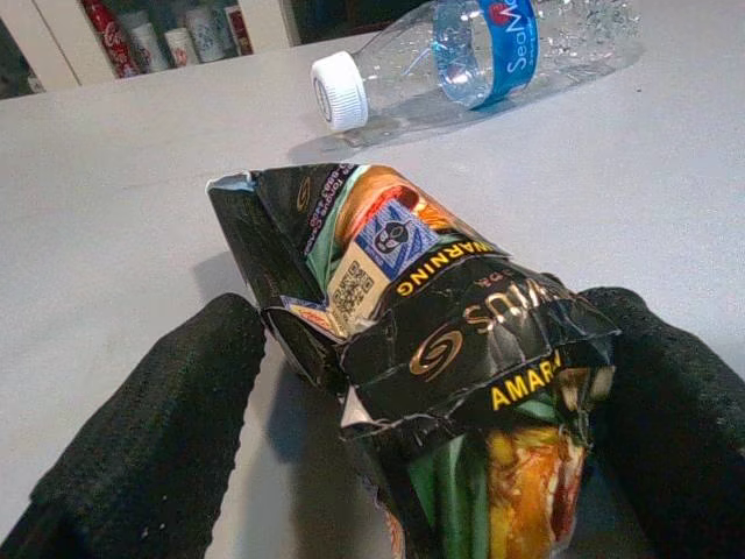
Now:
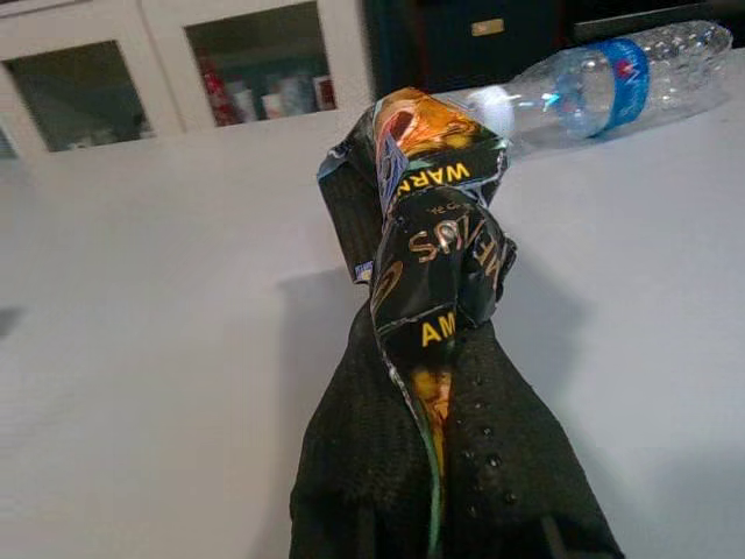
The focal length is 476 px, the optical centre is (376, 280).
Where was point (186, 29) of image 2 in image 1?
out of view
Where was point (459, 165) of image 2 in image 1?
moved
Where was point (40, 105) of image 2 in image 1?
out of view
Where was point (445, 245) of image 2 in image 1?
moved
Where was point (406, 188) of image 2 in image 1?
on the gripper
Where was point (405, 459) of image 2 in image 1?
on the gripper
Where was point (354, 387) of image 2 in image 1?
on the gripper
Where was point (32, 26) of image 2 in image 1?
out of view
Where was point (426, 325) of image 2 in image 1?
moved
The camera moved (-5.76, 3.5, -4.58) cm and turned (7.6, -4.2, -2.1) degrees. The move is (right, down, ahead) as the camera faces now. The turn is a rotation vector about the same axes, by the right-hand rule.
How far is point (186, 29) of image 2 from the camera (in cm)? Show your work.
Same point in image 1: out of view, so can't triangulate
Depth: about 78.5 cm
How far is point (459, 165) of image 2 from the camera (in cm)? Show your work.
Same point in image 1: it moved, so can't triangulate
Depth: about 9.0 cm
